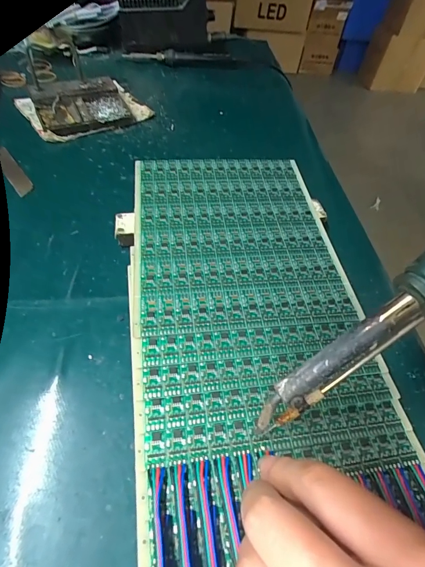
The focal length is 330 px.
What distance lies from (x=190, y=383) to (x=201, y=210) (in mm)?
157

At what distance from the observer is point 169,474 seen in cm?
18.1

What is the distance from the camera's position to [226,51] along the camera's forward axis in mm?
562

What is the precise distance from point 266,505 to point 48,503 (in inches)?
5.01

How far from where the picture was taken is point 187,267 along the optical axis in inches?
10.15

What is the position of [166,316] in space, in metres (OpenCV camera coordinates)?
(-0.032, 0.023, 0.229)

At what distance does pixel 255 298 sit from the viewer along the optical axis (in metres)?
0.243

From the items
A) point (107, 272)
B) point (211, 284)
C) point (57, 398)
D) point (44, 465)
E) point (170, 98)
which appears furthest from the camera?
point (170, 98)

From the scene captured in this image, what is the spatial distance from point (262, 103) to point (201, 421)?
0.489m

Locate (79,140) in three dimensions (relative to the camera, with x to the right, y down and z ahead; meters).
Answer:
(-0.164, -0.176, 0.408)

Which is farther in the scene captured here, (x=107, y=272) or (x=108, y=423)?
(x=107, y=272)

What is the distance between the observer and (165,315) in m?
0.230

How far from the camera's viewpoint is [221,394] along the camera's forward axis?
0.206 metres

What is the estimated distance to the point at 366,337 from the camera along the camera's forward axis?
167mm

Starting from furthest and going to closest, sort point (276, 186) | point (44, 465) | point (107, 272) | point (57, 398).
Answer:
1. point (276, 186)
2. point (107, 272)
3. point (57, 398)
4. point (44, 465)

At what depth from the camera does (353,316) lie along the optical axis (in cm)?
24.1

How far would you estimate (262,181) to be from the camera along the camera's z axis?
0.327m

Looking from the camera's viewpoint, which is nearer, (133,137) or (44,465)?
(44,465)

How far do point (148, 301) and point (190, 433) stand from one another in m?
0.092

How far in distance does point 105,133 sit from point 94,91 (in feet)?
0.258

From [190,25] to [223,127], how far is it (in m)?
0.225

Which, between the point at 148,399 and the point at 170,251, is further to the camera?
the point at 170,251

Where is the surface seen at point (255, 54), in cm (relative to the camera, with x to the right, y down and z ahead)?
(7.5, -40.1, 57.8)
